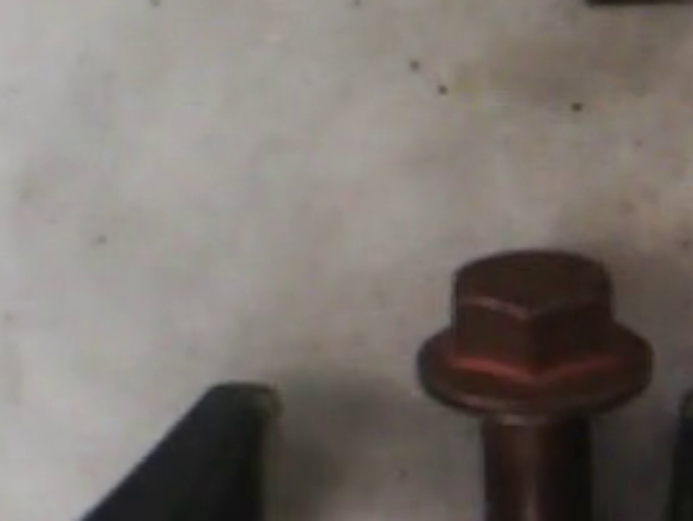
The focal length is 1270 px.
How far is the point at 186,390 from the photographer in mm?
128

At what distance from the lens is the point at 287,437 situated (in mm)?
128

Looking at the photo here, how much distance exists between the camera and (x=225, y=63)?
11.9cm

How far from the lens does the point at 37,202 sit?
0.125 m

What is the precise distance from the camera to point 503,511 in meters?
0.116

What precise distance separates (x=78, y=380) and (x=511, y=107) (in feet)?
0.164

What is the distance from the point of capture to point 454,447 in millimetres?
126

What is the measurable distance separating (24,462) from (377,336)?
0.037 m

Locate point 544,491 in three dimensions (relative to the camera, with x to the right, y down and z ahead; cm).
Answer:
(1.7, 2.0, 11.3)

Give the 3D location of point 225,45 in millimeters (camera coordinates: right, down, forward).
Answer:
(-11, -20, 119)

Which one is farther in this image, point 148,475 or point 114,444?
point 114,444

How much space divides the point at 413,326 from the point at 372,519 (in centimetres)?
2.0

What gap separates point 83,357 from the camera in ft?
0.422

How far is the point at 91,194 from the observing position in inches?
4.90

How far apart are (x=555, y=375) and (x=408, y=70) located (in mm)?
31

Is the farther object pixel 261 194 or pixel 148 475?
pixel 261 194

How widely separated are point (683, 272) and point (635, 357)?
0.54 inches

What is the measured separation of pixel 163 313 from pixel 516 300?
3.7 centimetres

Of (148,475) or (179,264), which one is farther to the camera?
(179,264)

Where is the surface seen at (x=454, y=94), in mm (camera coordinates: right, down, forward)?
(10, -15, 117)

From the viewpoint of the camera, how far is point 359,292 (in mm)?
123
